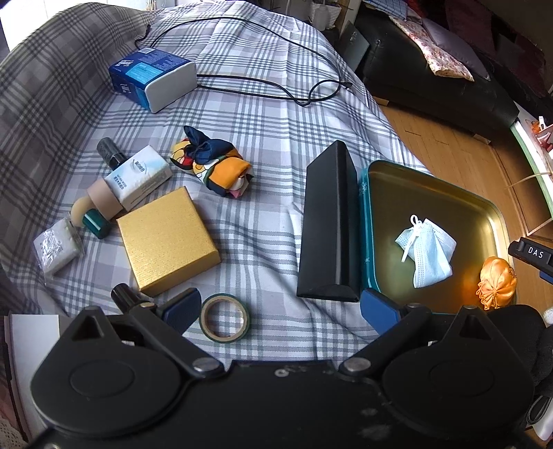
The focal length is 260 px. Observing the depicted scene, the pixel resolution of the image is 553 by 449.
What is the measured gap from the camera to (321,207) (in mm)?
253

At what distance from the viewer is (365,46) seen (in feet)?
2.69

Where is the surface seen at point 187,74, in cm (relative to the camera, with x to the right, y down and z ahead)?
(-15.1, -24.3, 33.7)

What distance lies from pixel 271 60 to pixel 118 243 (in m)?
0.43

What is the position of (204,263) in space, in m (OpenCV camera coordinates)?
(-0.074, 0.033, 0.234)

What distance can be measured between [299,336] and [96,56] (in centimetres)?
54.6

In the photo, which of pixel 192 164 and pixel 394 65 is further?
pixel 394 65

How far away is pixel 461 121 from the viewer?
1.04 metres

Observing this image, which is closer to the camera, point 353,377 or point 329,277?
point 353,377

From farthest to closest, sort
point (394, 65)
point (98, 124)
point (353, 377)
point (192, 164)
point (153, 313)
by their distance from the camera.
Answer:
point (394, 65) → point (98, 124) → point (192, 164) → point (153, 313) → point (353, 377)

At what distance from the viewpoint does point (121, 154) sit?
27.5 cm

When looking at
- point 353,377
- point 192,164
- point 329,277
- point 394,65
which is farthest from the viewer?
point 394,65

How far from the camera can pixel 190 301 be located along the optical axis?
4.65 inches

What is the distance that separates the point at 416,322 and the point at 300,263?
17.7 cm

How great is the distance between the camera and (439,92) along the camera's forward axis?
2.950 ft

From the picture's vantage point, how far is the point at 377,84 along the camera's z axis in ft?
3.11

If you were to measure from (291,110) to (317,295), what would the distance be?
0.28 meters

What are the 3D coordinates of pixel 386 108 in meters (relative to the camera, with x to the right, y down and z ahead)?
(0.484, -0.560, 1.056)

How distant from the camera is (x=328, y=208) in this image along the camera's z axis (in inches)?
9.55

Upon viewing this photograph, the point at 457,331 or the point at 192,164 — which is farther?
the point at 192,164

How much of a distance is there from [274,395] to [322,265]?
0.18 m

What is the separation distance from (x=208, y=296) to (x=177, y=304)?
0.14 meters

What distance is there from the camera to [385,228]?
30.8 centimetres
